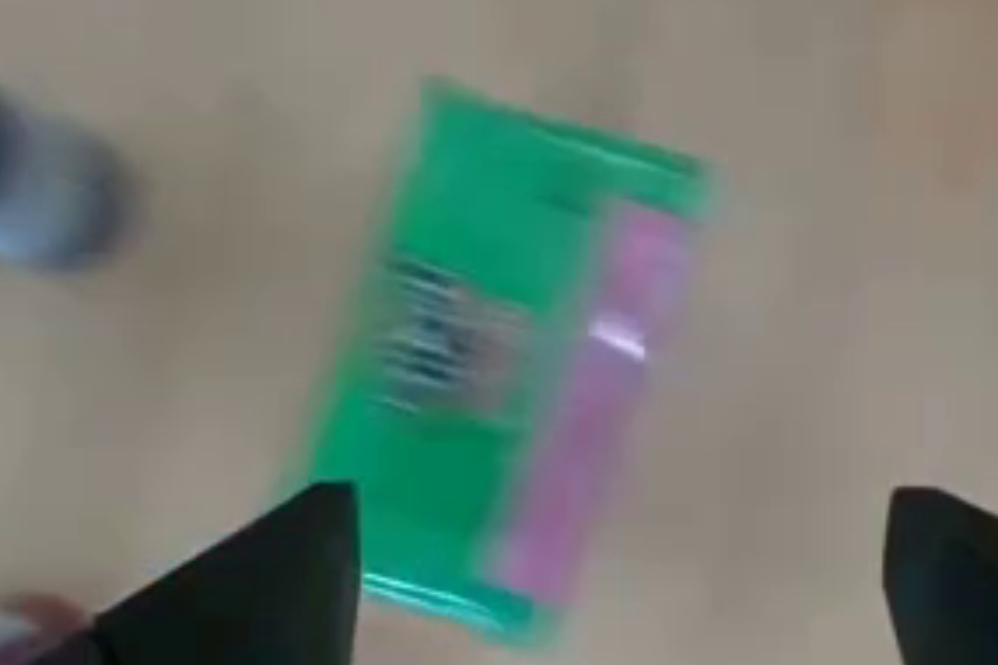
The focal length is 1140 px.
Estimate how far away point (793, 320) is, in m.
0.272
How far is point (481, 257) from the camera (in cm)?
15.0
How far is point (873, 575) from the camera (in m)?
0.268
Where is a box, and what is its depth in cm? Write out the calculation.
Location: (516, 369)
Endpoints: (413, 611), (575, 122)
Apparent span = sqrt((575 - 413)^2 + (611 - 122)^2) = 515 px
Real span: about 6.9 cm
Distance = focal length * real span / apparent span = 1140 * 6.9 / 515 = 15.3 cm
